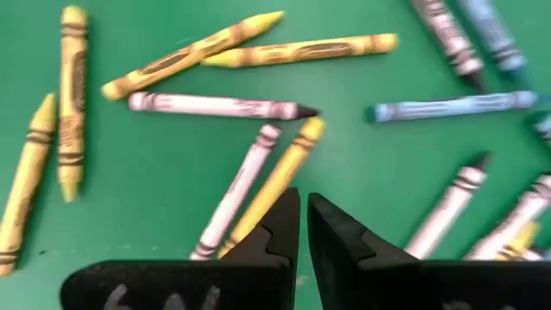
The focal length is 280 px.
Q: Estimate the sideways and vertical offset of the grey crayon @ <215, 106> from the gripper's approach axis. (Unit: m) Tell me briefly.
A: The gripper should go 0.041 m left and 0.031 m up.
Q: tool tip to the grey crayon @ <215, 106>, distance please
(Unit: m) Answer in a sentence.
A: The distance separating the grey crayon @ <215, 106> from the fingertips is 0.064 m.
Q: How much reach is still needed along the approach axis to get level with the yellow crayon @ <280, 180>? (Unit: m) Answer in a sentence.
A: The remaining forward travel before the fingers are even with the yellow crayon @ <280, 180> is 0.027 m.
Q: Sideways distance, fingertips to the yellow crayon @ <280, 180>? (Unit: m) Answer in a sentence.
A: The lateral offset of the yellow crayon @ <280, 180> from the gripper fingertips is 0.010 m left.
